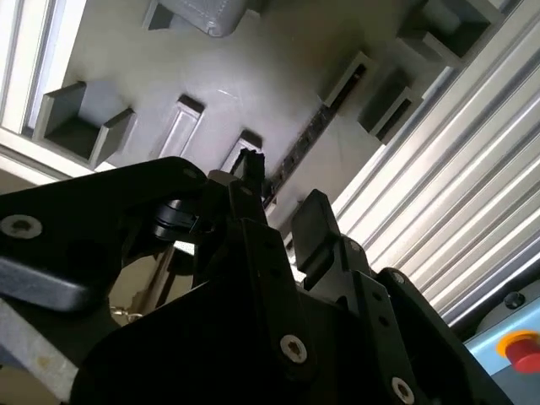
The red button located at (522, 348) appears at a camera distance of 27.7 cm.
The ram located at (308, 139) is at a depth of 22.9 cm.
The z-distance from the camera to the spot at (53, 195) is 7.4 cm.
From the ram located at (308, 139) to the red button located at (522, 348) it is 25.4 cm.
The segment joining the spot at (207, 166) and the spot at (90, 40) has a length of 10.8 cm.
The camera is separated from the spot at (44, 78) by 22.4 cm.
In terms of distance to the camera, between the spot at (207, 166) and the spot at (345, 35) the larger belongs to the spot at (207, 166).
